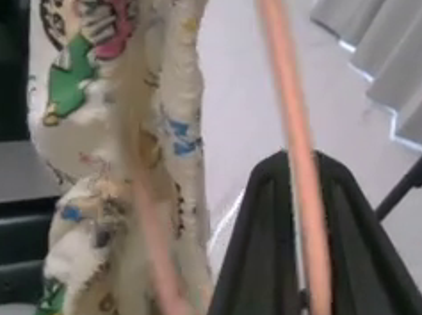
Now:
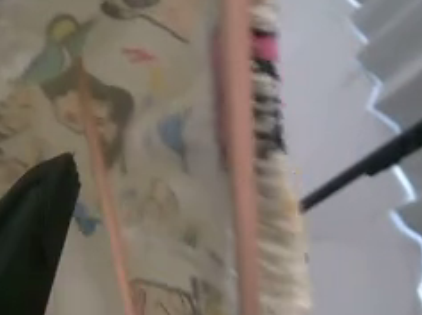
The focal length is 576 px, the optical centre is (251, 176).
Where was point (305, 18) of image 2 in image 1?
[310, 72]
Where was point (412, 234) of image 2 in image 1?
out of view
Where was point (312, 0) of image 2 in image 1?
[312, 55]
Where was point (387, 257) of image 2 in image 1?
out of view
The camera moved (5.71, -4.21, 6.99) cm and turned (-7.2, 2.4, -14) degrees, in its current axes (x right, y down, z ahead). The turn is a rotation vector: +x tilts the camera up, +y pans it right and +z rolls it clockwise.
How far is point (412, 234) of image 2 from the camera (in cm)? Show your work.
Same point in image 1: out of view, so can't triangulate
Estimated depth ~ 158.8 cm
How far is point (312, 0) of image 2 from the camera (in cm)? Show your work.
Same point in image 1: (312, 55)
Lens distortion: small
Without the rotation = (312, 55) rotated by (7.2, -2.4, 14) degrees = (327, -5)
Parallax in x = 327 - 312 = 15 px
Pixels from centre = 327 - 251 = 76 px
Depth = (focal length * move right - pixels from centre * move ahead) / parallax = (576 * 5.71 - 76 * 6.99) / 15 = (3288.96 - 531.24) / 15 = 2757.72 / 15 = 183.8 cm
